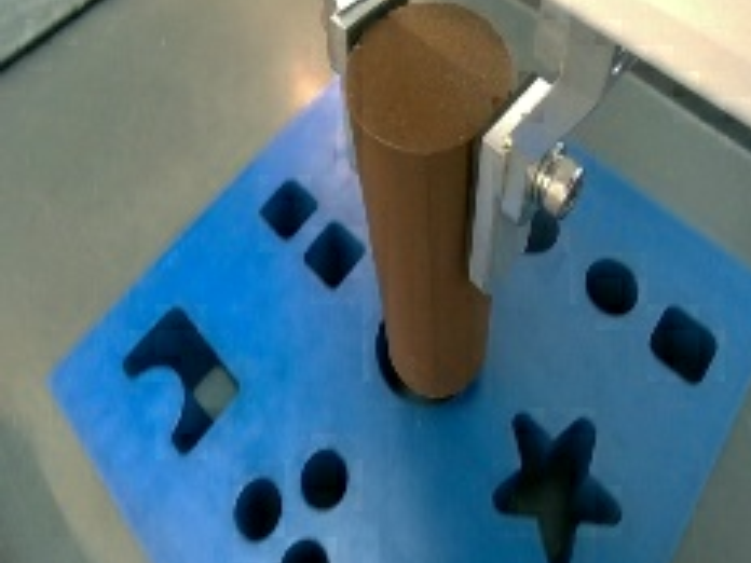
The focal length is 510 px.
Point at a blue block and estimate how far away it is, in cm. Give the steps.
Location: (636, 402)
Opposite edges: (124, 299), (671, 551)
Apparent span = sqrt((671 - 124)^2 + (551 - 299)^2) = 602 px
True span ≈ 24.0 cm
Distance from the camera = focal length * true span / apparent span = 510 * 24.0 / 602 = 20.3 cm
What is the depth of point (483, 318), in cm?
16.5
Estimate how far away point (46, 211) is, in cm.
33.0
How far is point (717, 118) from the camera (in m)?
0.31
